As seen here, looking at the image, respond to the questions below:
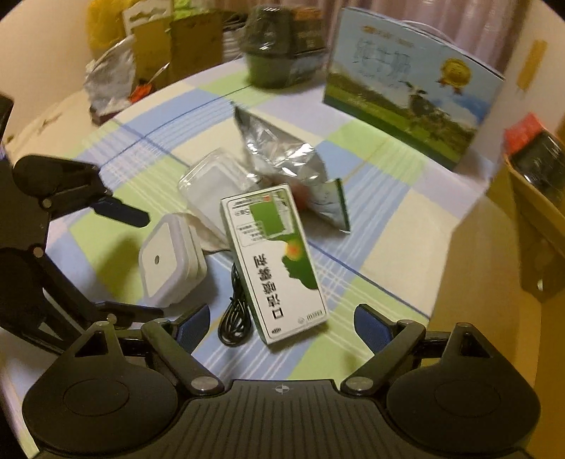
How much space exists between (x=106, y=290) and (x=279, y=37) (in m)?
0.465

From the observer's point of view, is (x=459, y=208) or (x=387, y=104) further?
(x=387, y=104)

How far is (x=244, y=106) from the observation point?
419 mm

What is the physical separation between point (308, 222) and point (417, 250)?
0.135 meters

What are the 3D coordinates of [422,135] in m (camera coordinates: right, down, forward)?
(0.240, -0.187, 0.378)

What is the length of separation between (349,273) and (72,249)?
31.1 centimetres

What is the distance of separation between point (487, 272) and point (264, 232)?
18.1 centimetres

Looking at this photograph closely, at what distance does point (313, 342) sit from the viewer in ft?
0.717

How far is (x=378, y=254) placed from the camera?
0.909ft

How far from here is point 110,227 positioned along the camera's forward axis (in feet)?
0.855

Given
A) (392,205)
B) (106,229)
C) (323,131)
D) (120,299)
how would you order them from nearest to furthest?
(120,299), (106,229), (392,205), (323,131)

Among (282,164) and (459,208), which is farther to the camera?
(459,208)

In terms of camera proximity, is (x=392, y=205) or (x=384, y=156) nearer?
(x=392, y=205)

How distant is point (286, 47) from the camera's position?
1.241 feet

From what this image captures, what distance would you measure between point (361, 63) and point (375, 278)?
0.349m

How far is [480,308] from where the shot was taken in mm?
146

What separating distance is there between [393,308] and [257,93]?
1.452 feet

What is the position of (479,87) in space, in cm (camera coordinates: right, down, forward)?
(29.2, -23.3, 25.4)

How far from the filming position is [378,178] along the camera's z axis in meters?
0.347

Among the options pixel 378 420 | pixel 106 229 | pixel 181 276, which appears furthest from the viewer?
pixel 106 229

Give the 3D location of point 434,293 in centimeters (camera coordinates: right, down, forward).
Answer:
(17.0, 5.3, 25.5)

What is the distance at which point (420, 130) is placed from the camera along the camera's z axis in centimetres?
37.4

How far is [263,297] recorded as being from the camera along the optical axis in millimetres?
193
